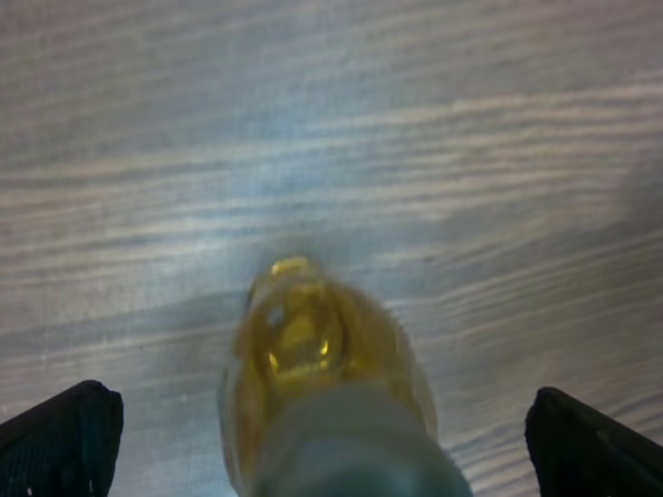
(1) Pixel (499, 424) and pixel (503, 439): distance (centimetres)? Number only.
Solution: 0.8
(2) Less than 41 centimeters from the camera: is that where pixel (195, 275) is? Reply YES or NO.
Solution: YES
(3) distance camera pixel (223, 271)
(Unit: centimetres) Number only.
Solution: 21.0
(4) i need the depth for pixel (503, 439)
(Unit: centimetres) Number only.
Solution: 22.7
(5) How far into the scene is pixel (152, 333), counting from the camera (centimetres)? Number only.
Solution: 20.7
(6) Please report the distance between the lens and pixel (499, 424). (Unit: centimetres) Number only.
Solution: 22.7
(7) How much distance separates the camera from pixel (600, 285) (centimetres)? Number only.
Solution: 23.3
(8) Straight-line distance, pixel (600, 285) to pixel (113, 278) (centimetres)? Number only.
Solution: 24.0
